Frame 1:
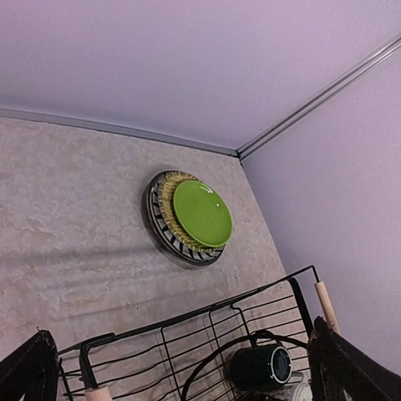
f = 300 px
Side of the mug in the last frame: right.
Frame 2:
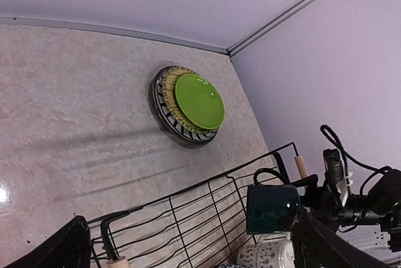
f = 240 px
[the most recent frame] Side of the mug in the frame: right.
